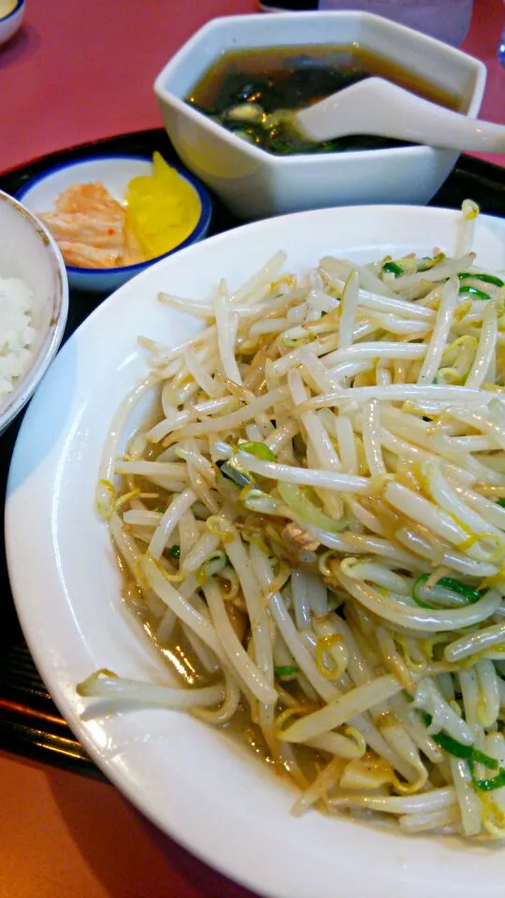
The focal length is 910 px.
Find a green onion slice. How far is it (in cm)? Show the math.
Position in the image: (443, 586)
Edges: (412, 590), (481, 594)
Size in pixels = √((481 - 412)² + (594 - 590)²) = 69 px
Physical size ≈ 2.0 cm
Depth = focal length × physical size / size in pixels = 910 × 2.0 / 69 = 26.4 cm
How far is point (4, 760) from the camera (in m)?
0.296
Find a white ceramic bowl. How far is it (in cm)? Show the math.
Position in the image: (311, 172)
Edges: (165, 124), (477, 110)
Size in pixels = √((477 - 165)² + (124 - 110)²) = 312 px
Physical size ≈ 13.5 cm
Depth = focal length × physical size / size in pixels = 910 × 13.5 / 312 = 39.4 cm
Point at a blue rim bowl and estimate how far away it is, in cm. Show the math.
Position in the image: (138, 267)
Edges: (23, 185), (206, 233)
Size in pixels = √((206 - 23)² + (233 - 185)²) = 189 px
Physical size ≈ 8.3 cm
Depth = focal length × physical size / size in pixels = 910 × 8.3 / 189 = 40.0 cm
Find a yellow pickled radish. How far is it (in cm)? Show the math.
Position in the image: (161, 209)
Edges: (159, 254), (162, 156)
Size in pixels = √((162 - 159)² + (254 - 156)²) = 98 px
Physical size ≈ 4.5 cm
Depth = focal length × physical size / size in pixels = 910 × 4.5 / 98 = 41.8 cm
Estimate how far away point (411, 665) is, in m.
0.266
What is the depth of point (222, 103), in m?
0.427
